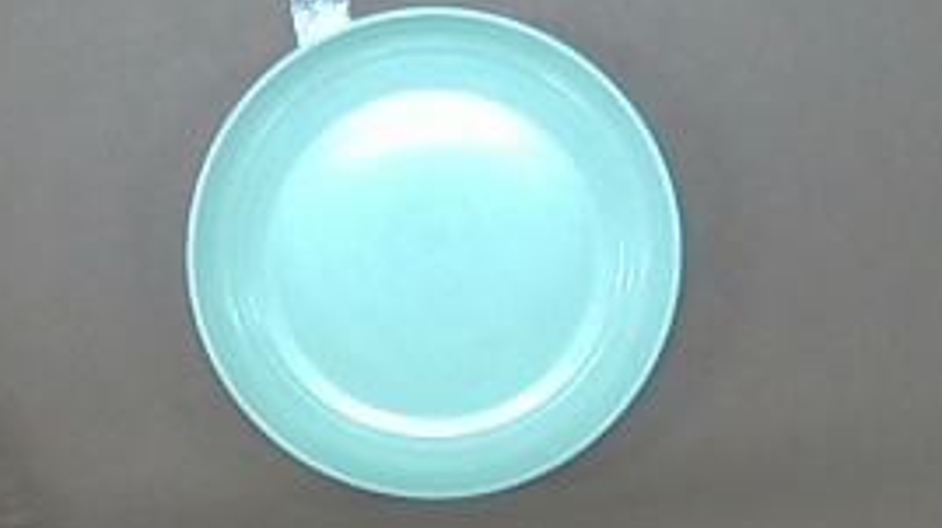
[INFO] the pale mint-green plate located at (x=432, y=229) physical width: 19.7 cm
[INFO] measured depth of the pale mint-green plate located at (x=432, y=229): 56.2 cm
